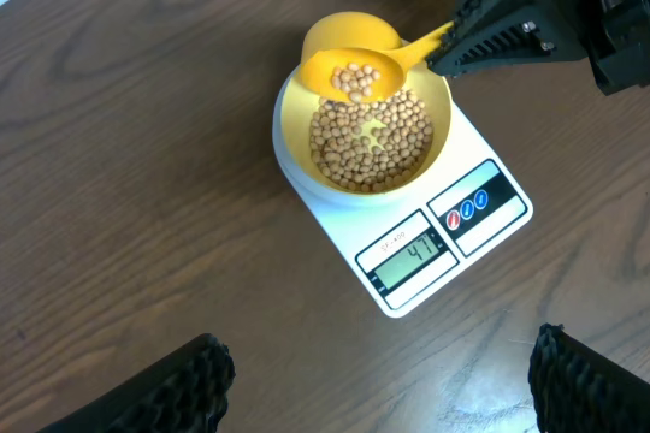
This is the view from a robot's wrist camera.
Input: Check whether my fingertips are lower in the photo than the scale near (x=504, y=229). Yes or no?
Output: Yes
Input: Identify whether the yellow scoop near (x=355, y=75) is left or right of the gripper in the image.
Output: Left
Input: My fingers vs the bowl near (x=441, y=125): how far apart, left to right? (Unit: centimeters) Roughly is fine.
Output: 4cm right
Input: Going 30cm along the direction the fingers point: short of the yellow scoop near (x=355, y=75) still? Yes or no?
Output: No
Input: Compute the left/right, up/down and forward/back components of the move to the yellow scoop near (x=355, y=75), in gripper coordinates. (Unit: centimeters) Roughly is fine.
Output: 1cm left, 5cm up, 18cm forward
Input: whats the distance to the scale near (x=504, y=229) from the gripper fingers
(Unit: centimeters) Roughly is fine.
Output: 25cm
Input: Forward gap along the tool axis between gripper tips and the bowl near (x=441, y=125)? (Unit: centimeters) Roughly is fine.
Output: 21cm
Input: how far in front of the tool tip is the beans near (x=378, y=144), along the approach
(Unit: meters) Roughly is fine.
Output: 0.22m
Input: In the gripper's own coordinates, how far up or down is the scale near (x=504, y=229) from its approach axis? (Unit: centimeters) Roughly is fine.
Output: 8cm down
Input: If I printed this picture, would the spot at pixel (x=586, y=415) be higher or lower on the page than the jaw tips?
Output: Lower
